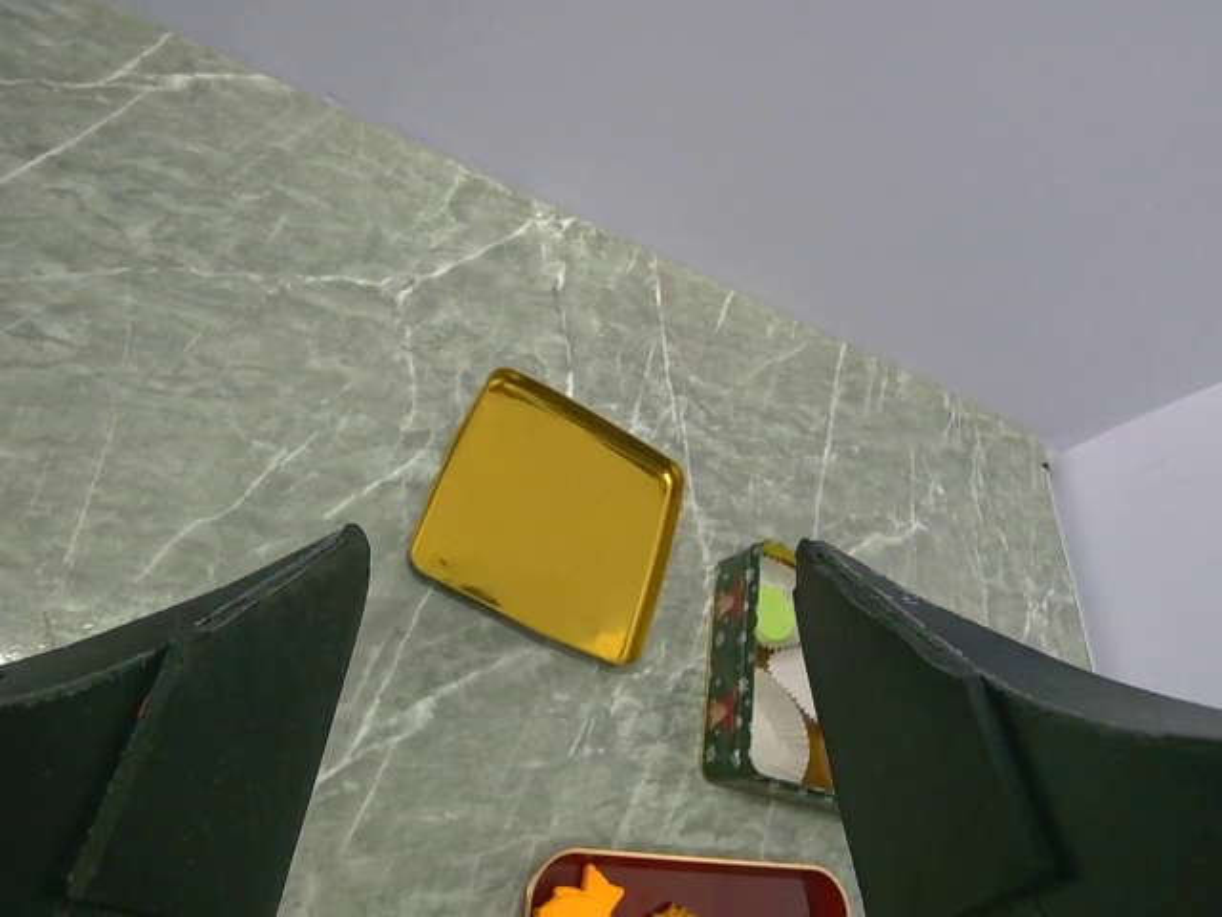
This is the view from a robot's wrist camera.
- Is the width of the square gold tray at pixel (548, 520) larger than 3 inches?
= Yep.
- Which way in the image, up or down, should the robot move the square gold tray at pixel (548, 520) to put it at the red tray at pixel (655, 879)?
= down
